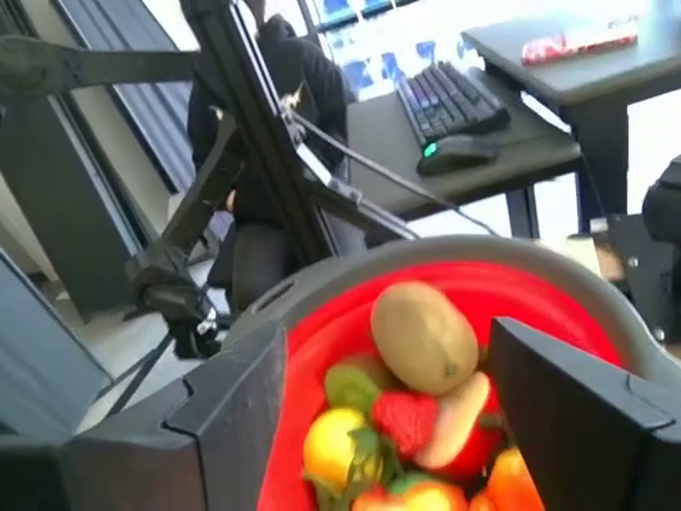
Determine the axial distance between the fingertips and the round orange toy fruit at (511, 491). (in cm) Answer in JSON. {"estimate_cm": 3.7}
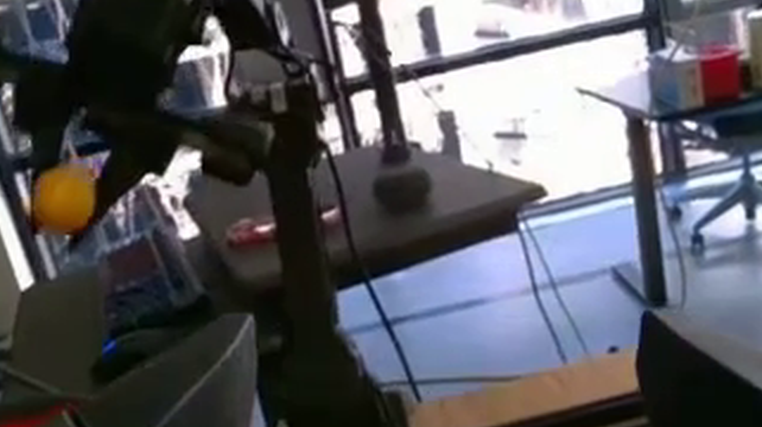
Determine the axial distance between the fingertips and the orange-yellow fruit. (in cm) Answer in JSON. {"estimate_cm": 26.3}
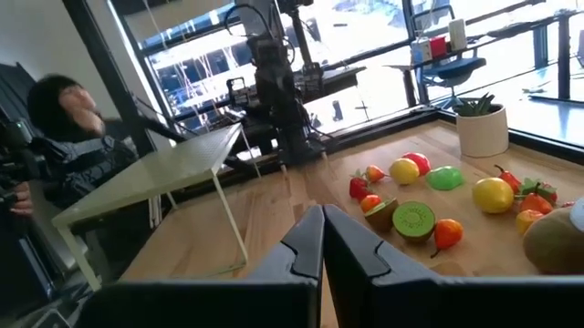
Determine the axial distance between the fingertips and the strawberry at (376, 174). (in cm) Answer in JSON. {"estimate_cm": 39.7}
